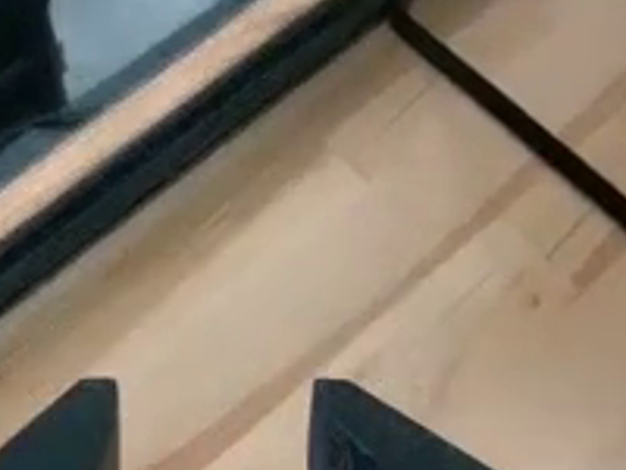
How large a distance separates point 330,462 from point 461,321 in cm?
31.8

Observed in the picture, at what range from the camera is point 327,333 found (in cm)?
40.0

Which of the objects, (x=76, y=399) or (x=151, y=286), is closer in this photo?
(x=76, y=399)

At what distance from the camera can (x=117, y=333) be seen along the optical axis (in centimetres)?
39.0

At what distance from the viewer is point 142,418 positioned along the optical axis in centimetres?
37.7

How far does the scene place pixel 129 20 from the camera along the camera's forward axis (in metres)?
1.474

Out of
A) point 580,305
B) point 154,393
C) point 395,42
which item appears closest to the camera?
point 154,393

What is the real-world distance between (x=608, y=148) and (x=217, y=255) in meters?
0.170

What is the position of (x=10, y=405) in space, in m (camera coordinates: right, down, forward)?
(-0.115, 0.065, 0.372)

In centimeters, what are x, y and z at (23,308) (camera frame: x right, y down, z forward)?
(-11.4, 2.9, 38.8)

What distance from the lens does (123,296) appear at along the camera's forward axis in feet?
1.300

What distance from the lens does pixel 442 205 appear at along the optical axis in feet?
1.408

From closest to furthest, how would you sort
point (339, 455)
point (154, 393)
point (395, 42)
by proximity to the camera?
point (339, 455) → point (154, 393) → point (395, 42)

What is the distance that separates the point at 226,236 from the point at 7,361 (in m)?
0.101

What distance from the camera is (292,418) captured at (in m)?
0.384

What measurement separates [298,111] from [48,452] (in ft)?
1.201

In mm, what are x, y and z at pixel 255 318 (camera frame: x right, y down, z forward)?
(-24, 33, 399)

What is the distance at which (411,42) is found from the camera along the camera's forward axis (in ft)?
1.502

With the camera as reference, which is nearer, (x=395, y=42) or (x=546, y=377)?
(x=546, y=377)

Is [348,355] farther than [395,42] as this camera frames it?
No

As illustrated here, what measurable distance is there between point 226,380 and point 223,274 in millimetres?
44

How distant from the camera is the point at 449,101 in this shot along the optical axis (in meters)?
0.450

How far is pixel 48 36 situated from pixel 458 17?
73.0cm
